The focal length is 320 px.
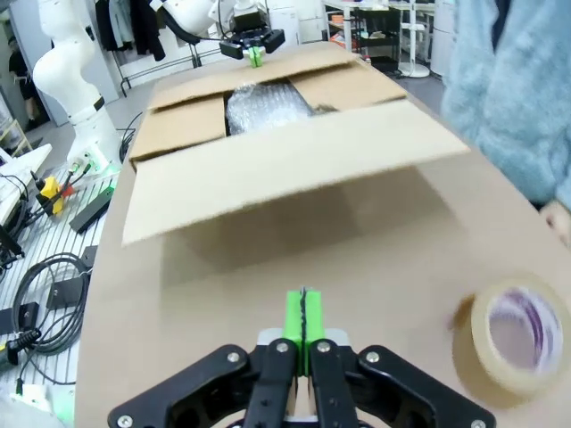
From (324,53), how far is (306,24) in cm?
395.5

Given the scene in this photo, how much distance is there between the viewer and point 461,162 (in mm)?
421

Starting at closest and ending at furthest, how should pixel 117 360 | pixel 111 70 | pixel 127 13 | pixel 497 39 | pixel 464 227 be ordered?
1. pixel 117 360
2. pixel 464 227
3. pixel 497 39
4. pixel 127 13
5. pixel 111 70

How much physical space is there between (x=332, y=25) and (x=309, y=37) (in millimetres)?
936

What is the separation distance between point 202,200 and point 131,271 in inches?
6.57

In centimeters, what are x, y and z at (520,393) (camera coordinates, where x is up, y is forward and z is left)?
(-13.0, 16.7, -17.7)

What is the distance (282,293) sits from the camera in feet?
1.036

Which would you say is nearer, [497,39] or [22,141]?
[497,39]

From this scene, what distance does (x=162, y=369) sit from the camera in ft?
0.883

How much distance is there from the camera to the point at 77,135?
74.6 centimetres

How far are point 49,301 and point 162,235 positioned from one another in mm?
365

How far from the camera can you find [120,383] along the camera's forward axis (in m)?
0.259

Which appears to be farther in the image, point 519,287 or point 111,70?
point 111,70

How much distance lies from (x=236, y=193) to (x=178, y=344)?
6.32 inches

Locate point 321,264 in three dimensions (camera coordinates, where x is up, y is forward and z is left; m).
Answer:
(-0.046, 0.335, -0.038)

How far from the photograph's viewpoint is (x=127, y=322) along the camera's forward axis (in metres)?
0.311

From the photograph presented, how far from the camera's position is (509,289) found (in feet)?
0.738

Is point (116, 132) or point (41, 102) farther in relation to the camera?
point (41, 102)

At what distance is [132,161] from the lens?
34.7 cm

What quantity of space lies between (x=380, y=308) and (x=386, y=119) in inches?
8.10

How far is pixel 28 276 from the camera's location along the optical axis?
52.8 cm

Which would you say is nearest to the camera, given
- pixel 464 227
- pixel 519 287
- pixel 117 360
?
pixel 519 287

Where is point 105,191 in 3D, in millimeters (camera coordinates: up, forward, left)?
(78, 732, 467)
